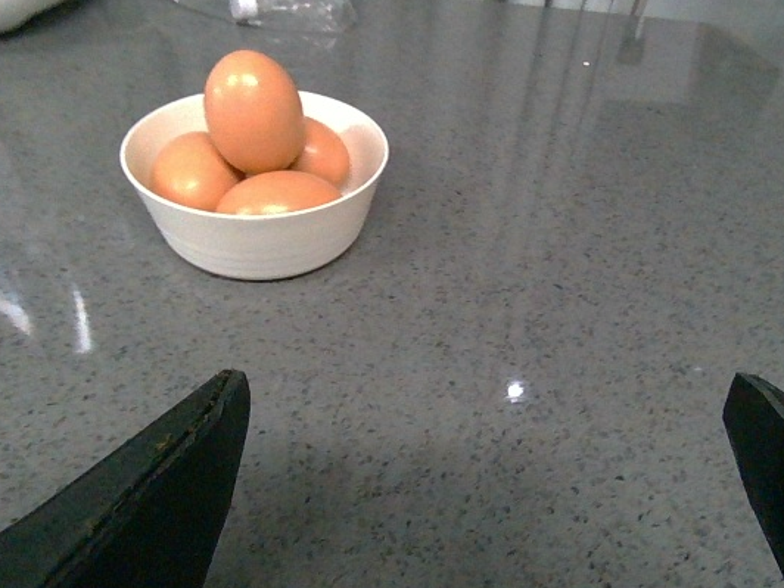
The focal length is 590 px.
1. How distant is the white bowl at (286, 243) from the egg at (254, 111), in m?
Best guess: 0.058 metres.
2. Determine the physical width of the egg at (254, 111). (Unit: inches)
It measures about 1.6 inches.
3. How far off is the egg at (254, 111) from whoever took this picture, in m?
Its depth is about 0.247 metres.
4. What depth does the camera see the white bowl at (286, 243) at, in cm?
I'd estimate 24.5 centimetres.
